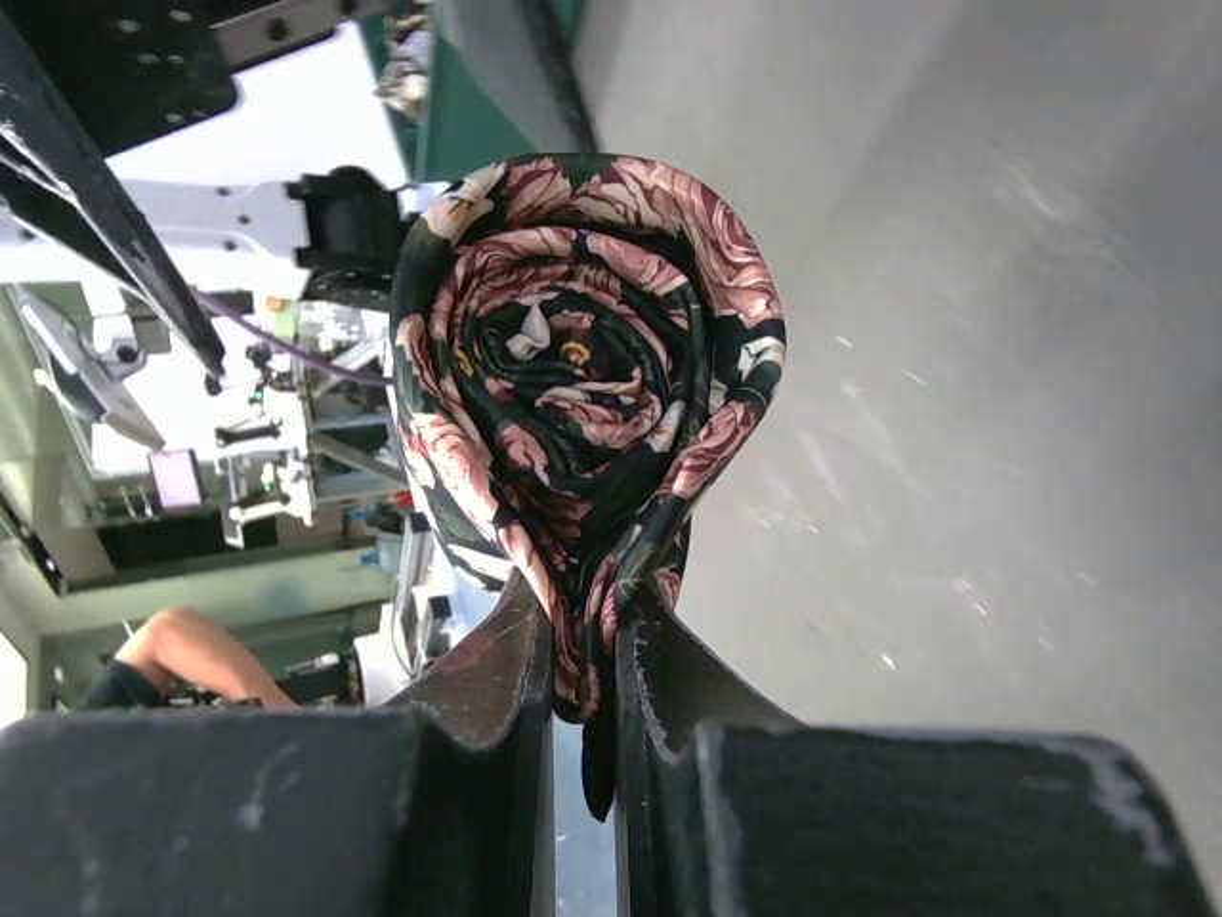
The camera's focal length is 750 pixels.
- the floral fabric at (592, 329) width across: 56mm
